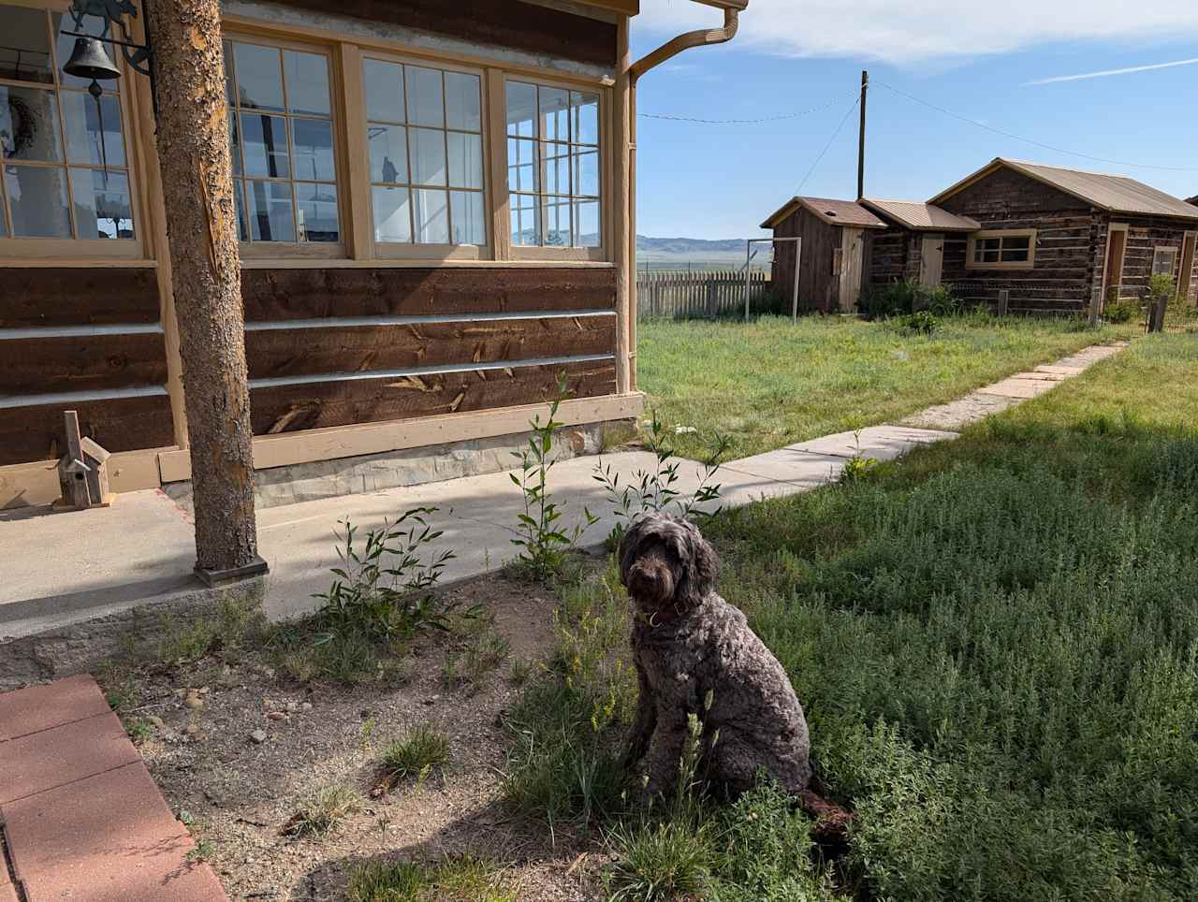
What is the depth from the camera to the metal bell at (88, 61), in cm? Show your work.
Opposite edges: (63, 69), (118, 69)
Actual span across the view: about 25.0 cm
Span in the image = 118 - 63 = 55 px
Focal length: about 840 px
Distance = focal length * actual span / span in the image = 840 * 25.0 / 55 = 381.8 cm
